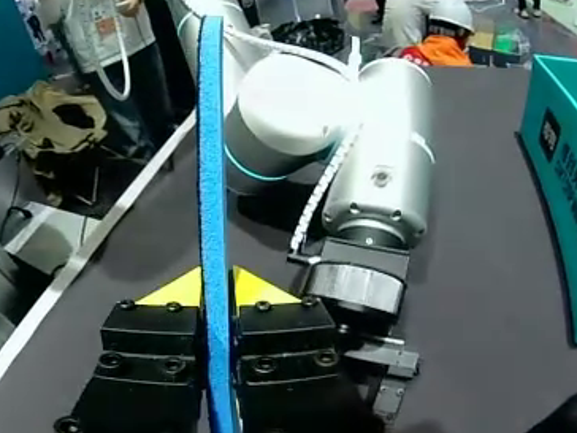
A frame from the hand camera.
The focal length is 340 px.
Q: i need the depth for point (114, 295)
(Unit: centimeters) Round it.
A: The camera is 38 cm from point (114, 295).
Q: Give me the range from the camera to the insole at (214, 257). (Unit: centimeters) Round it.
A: I'd estimate 10 cm.
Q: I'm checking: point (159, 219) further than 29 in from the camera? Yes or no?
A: No
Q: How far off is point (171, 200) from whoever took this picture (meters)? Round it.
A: Point (171, 200) sits about 0.49 m away.
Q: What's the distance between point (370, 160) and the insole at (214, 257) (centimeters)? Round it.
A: Roughly 21 cm.
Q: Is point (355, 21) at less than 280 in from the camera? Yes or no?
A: Yes
